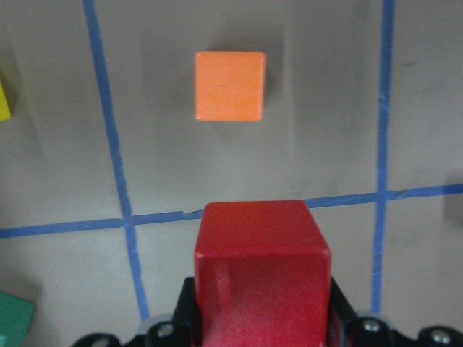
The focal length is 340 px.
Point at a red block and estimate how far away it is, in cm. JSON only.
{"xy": [262, 256], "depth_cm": 12.3}
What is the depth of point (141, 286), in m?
0.35
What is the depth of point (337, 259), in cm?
34.1
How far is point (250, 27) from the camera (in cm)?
27.7
